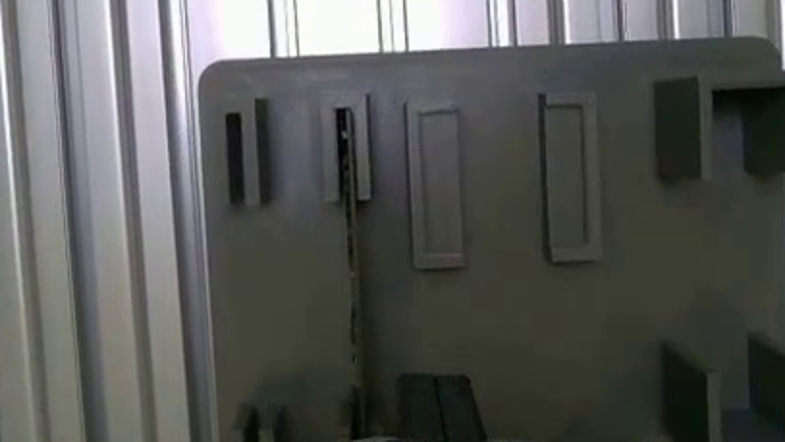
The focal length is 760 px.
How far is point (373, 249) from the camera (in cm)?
27.0
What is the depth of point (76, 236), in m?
0.28
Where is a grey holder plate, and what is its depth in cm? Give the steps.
Pixel: (573, 205)
Edge pixels: (210, 266), (784, 254)
Span in pixels = sqrt((784 - 210)^2 + (266 - 254)^2) = 574 px
True span ≈ 20.7 cm
Distance from the camera = focal length * true span / span in pixels = 760 * 20.7 / 574 = 27.4 cm
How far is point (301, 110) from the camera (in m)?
0.27
